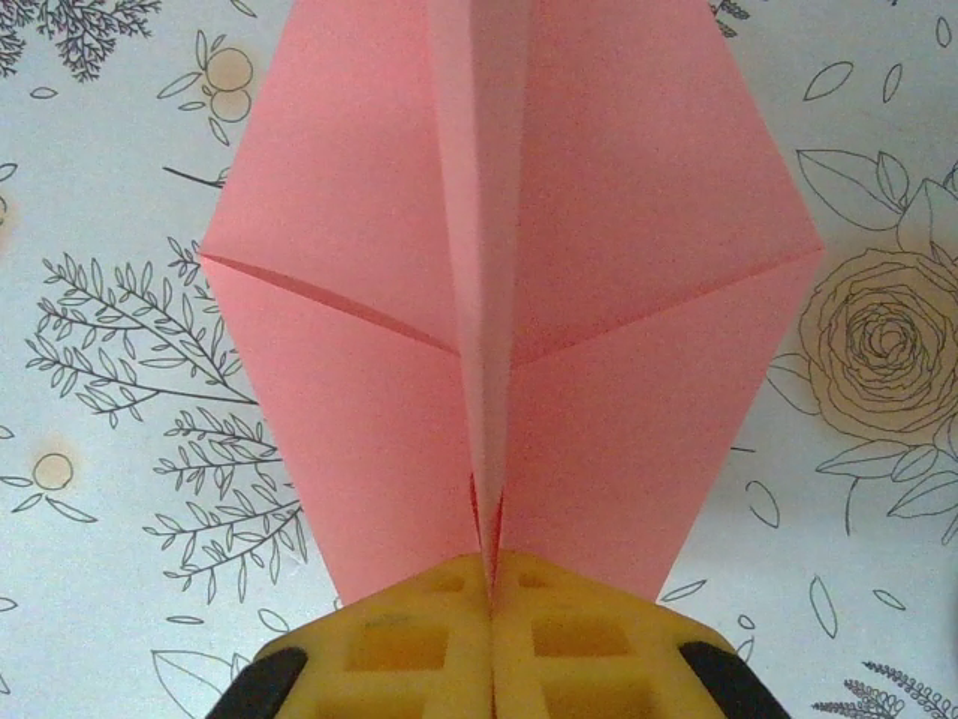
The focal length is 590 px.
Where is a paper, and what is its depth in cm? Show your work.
Pixel: (470, 190)
Opposite edges: (221, 302), (800, 296)
Apparent span = √((800 - 221)² + (302 - 296)²) = 579 px
Actual span ≈ 8.0 cm
Distance from the camera = focal length · actual span / apparent span = 590 · 8.0 / 579 = 8.2 cm
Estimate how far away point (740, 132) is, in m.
0.080
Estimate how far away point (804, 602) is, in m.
0.121
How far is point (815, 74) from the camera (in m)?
0.123
